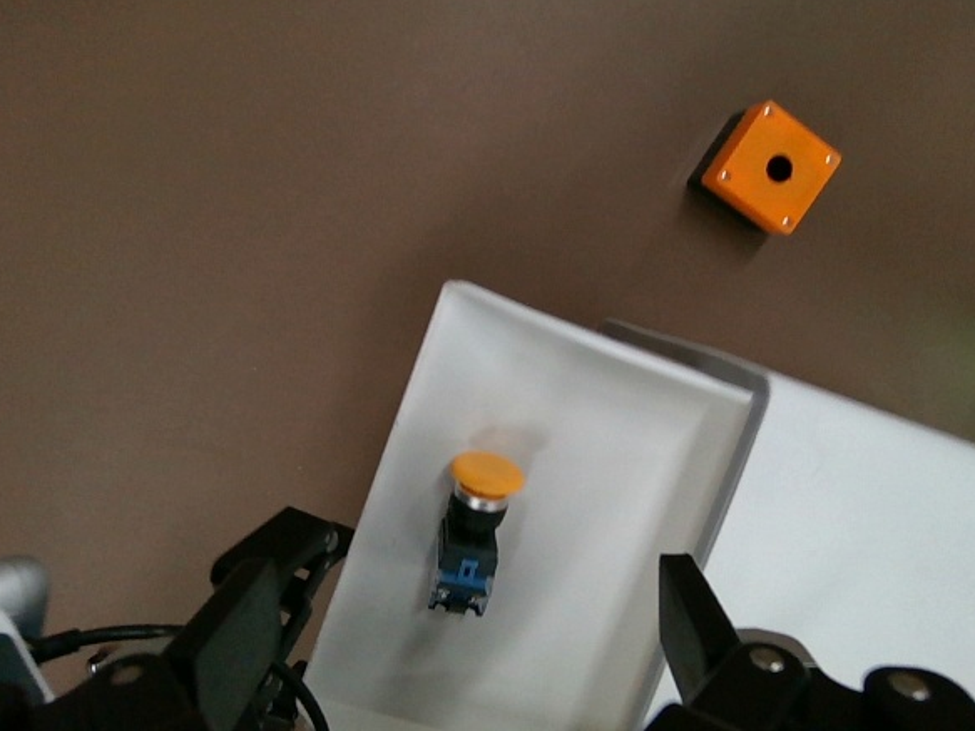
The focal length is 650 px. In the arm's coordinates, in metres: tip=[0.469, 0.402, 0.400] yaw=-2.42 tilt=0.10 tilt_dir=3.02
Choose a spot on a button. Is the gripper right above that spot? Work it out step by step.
Button: at (472, 537)
Where the gripper would land: (466, 375)
Error right in the picture ≈ 0.001 m
Error up in the picture ≈ -0.090 m
Picture right, in the arm's axes = (cos(yaw), sin(yaw)) = (cos(-2.42), sin(-2.42)) = (-0.751, -0.661)
Picture up, in the arm's axes = (-sin(yaw), cos(yaw)) = (0.661, -0.751)
Move = error right × picture right + error up × picture up = 0.001 × (-0.751, -0.661) + (-0.090) × (0.661, -0.751) = (-0.060, 0.067) m
Target = tip + move = (0.469, 0.402) + (-0.060, 0.067) = (0.409, 0.469) m
Length of the move = √((-0.060)² + 0.067²) = 0.090 m
Lined up (within 0.02 m)? 0.090 ≥ 0.02, so no
